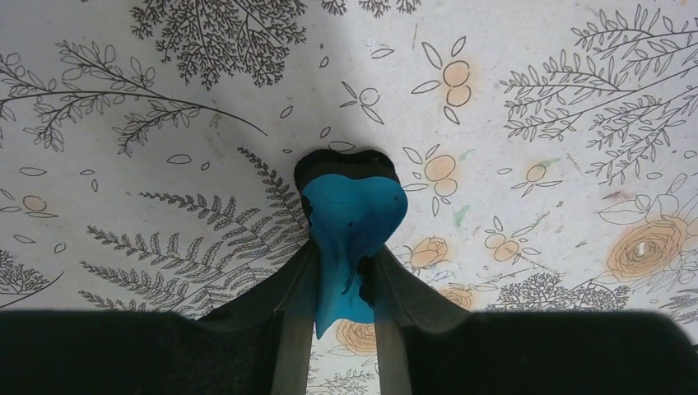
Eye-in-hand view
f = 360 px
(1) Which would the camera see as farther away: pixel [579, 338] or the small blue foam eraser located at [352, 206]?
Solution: the small blue foam eraser located at [352, 206]
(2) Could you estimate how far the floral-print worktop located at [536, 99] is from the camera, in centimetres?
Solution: 13.1 centimetres
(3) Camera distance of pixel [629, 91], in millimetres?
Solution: 133 millimetres
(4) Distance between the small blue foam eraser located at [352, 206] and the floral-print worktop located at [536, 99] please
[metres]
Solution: 0.080 metres
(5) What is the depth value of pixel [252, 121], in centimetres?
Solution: 12.4 centimetres
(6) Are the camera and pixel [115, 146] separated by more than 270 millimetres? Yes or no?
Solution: no
